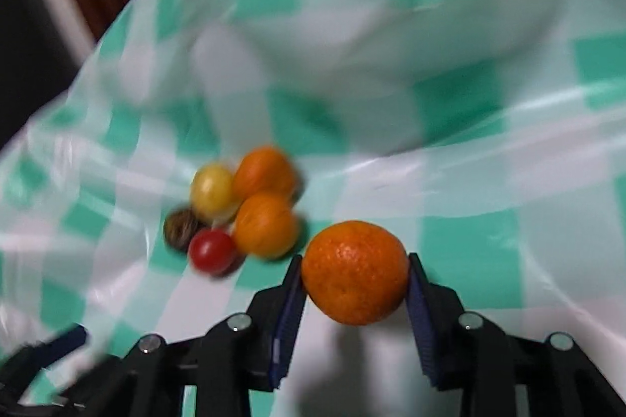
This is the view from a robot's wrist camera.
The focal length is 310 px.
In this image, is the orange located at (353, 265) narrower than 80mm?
Yes
